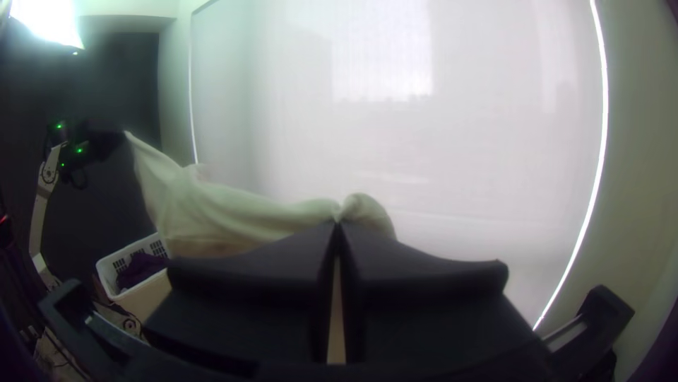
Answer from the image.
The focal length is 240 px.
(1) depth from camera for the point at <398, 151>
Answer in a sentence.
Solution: The depth is 744 mm.
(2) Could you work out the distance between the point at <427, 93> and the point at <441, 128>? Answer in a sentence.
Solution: They're about 112 mm apart.
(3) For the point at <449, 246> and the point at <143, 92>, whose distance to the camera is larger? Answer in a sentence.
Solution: The point at <143, 92> sits farther back.
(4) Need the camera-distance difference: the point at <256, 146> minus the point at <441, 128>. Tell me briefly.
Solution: Estimated 331 mm.
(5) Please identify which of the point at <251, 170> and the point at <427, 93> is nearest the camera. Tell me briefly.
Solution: Looks like the point at <427, 93>.
